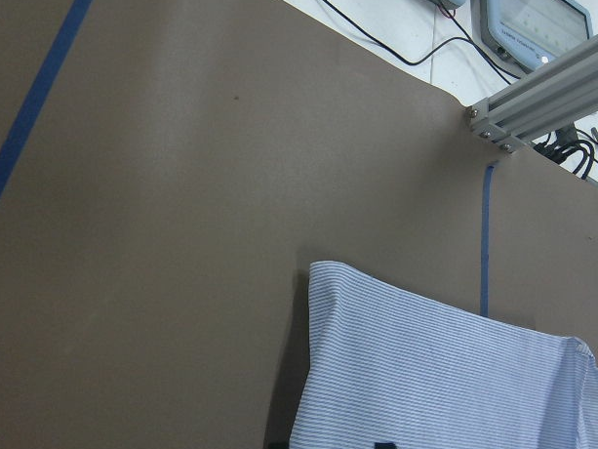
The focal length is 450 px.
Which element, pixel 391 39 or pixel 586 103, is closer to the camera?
pixel 586 103

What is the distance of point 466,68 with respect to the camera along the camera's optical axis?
0.693 metres

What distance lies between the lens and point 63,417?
243 mm

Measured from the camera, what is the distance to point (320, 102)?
39.2cm

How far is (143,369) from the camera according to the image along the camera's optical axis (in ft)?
0.881

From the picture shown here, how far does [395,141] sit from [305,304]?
0.185 m

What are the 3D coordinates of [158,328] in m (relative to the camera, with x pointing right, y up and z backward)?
(-0.086, -0.064, -0.278)

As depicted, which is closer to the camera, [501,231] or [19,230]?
[19,230]

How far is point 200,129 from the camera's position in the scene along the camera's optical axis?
1.079ft

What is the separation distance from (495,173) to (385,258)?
191 millimetres

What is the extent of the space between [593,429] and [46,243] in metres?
0.514

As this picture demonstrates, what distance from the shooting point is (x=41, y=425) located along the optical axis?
0.779ft

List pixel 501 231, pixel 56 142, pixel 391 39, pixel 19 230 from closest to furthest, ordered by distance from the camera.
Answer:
pixel 19 230 < pixel 56 142 < pixel 501 231 < pixel 391 39

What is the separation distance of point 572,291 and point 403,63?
35.8 centimetres

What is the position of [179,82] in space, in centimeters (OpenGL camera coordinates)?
(-8.7, 10.3, -33.1)

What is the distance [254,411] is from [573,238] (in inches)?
17.04

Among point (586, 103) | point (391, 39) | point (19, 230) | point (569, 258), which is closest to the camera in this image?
point (19, 230)

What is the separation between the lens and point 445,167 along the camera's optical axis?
1.473 ft

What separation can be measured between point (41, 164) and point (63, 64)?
71mm

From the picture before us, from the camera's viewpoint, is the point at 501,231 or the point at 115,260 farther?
the point at 501,231

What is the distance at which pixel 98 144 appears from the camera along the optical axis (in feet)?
0.952

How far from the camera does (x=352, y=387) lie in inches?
12.95

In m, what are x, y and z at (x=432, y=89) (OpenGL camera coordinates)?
(0.138, 0.140, -0.469)
